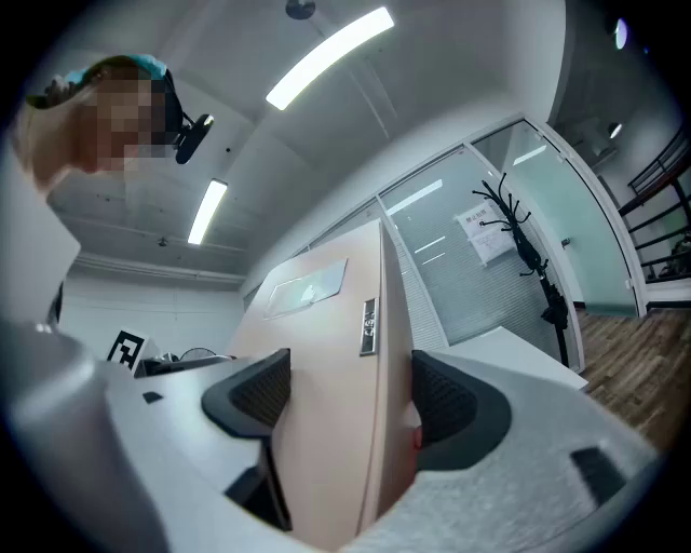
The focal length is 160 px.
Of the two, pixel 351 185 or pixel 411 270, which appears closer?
pixel 411 270

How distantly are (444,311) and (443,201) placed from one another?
96.6 centimetres

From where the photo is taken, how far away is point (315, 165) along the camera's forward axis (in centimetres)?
224.7

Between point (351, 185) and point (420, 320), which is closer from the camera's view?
point (420, 320)

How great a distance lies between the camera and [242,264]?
3.197 m

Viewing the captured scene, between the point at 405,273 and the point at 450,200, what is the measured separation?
0.786m

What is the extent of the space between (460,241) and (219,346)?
3.742 m

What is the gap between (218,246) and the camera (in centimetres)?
243.4

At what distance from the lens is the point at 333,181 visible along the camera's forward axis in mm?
2004

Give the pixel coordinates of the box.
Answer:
(336, 356)

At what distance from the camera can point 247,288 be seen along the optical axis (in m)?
2.932

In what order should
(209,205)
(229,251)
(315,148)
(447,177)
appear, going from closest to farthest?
(447,177) < (209,205) < (315,148) < (229,251)

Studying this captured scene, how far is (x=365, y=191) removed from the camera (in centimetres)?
171.1

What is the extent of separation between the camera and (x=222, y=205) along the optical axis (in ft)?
7.442

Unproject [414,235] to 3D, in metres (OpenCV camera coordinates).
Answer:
(0.602, -0.319, 1.396)

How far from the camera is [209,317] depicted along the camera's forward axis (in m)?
2.385

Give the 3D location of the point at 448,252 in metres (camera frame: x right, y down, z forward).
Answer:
(0.840, -0.157, 1.220)

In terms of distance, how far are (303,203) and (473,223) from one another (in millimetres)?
2135
